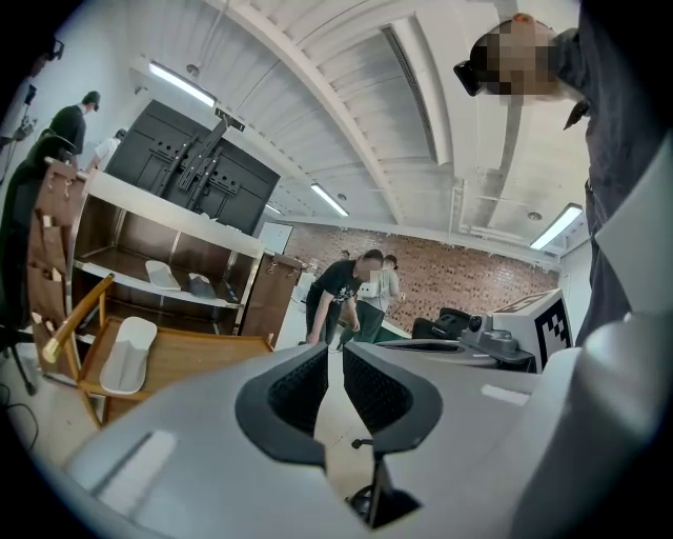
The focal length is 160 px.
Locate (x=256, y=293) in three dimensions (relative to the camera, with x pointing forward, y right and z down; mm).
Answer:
(714, -390, 126)

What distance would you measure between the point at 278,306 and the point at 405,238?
3.712 meters

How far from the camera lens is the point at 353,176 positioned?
10.004 feet

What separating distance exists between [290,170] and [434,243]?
3.772 meters

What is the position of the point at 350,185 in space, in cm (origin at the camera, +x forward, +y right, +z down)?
(344.6, 32.2, -189.7)

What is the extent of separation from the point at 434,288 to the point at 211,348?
12.050 ft

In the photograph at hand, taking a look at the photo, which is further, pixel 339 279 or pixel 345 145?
pixel 345 145

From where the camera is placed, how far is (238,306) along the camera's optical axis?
25.21 inches

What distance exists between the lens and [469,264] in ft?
9.287

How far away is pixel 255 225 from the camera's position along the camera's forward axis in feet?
3.840

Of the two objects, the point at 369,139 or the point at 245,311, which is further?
the point at 369,139

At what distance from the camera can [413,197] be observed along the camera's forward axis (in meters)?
2.864

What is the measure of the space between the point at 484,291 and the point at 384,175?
3034mm

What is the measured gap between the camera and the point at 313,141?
2360 millimetres

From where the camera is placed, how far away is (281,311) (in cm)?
85.6

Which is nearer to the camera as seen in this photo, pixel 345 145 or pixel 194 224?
pixel 194 224

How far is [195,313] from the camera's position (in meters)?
0.810
